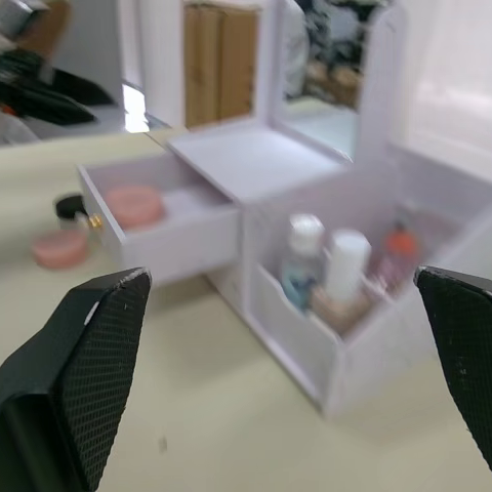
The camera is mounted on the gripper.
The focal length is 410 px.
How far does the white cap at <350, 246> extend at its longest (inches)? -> Roughly 1.9 in.
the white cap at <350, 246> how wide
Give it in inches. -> Looks like 0.9 in.
